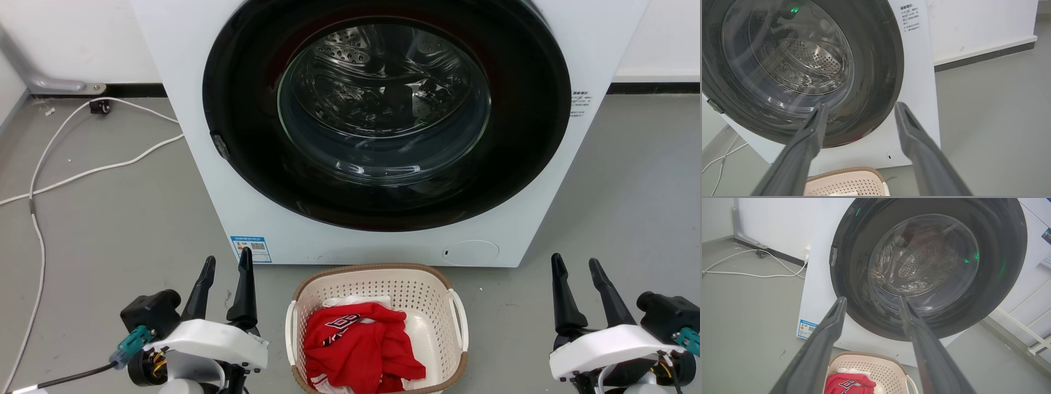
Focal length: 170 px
Query: What's the z-distance of the basket at [848, 184] from the camera?
A. 12.5 centimeters
B. 53.5 centimeters
C. 25.9 centimeters
Result: B
Query: Distance of the point at [899, 59] from the lens?
A. 31.6 centimeters
B. 10.3 centimeters
C. 18.1 centimeters
D. 55.2 centimeters
Result: A
Query: Could you figure out which of the point at [850, 21] and the point at [834, 128] is farther away?
A. the point at [850, 21]
B. the point at [834, 128]
Result: B
Query: depth from camera for the point at [1040, 144]
A. 101.2 centimeters
B. 58.5 centimeters
C. 302.9 centimeters
D. 175.1 centimeters
Result: B
